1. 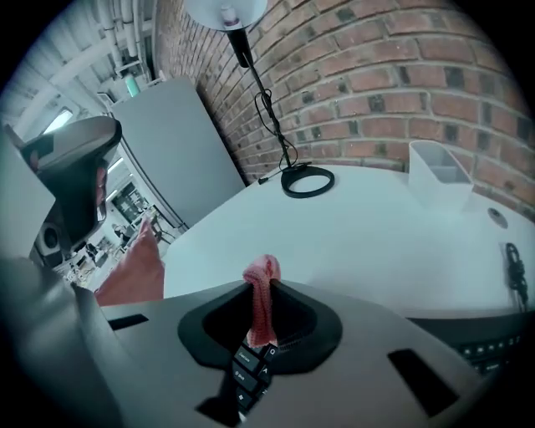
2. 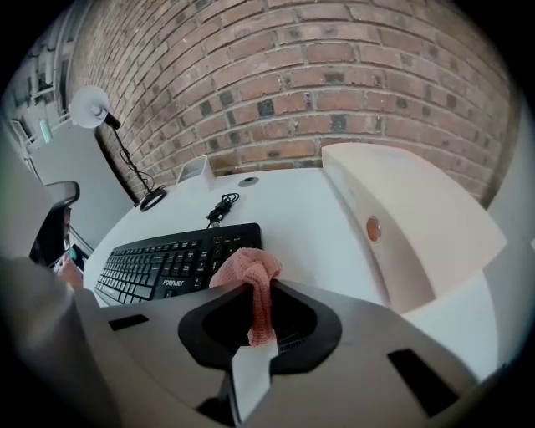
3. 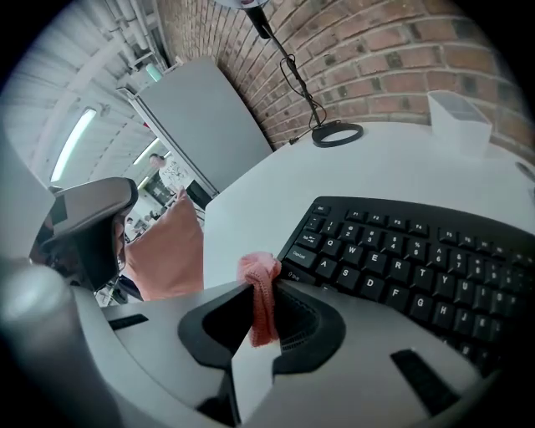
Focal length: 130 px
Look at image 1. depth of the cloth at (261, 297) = 9.3 cm
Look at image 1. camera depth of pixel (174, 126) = 51.3 cm
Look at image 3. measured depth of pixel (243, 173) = 81.4 cm
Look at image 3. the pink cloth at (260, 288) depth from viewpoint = 9.4 cm
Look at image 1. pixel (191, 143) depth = 59.5 cm
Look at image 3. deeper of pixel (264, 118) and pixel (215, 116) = pixel (264, 118)
